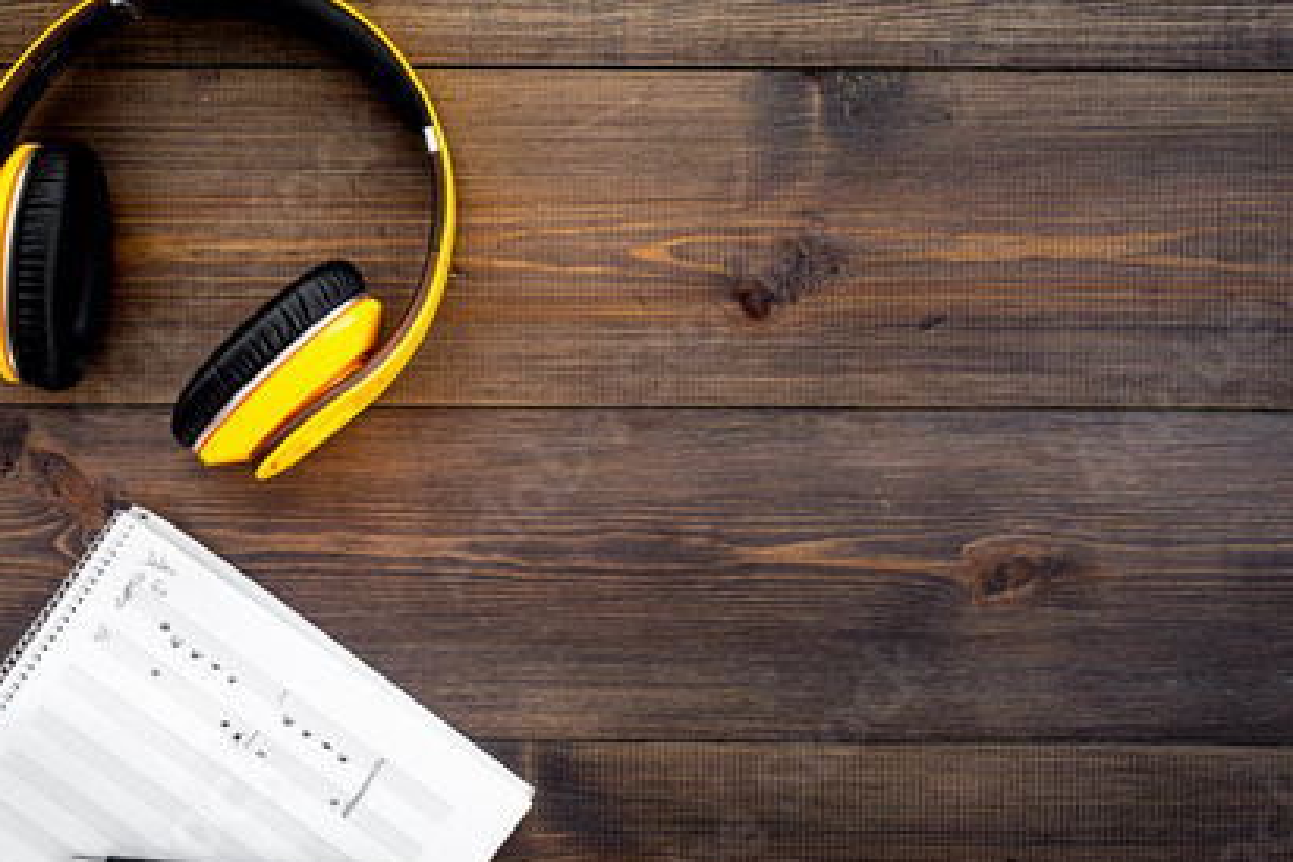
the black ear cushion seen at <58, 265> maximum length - 9.5 cm
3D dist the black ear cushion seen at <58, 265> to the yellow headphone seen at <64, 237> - 1.3 cm
